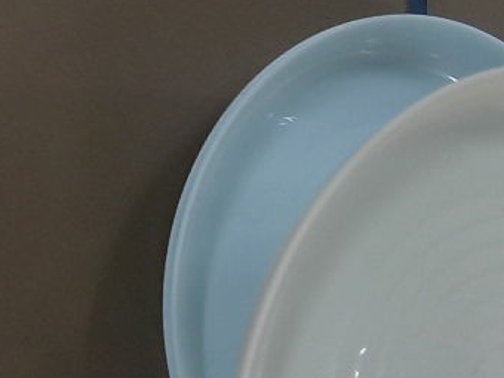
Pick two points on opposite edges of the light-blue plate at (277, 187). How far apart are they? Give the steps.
Real size ≈ 13.7 cm
Edges: (166, 348), (432, 16)
Apparent size = sqrt((432 - 166)^2 + (348 - 16)^2) = 425 px
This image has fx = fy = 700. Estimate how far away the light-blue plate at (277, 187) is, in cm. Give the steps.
Depth = focal length * real size / apparent size = 700 * 13.7 / 425 = 22.6 cm
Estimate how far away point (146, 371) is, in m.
0.215
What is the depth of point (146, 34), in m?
0.223
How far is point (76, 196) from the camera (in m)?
0.212
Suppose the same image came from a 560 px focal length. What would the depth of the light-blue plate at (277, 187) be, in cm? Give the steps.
Depth = focal length * real size / apparent size = 560 * 13.7 / 425 = 18.1 cm
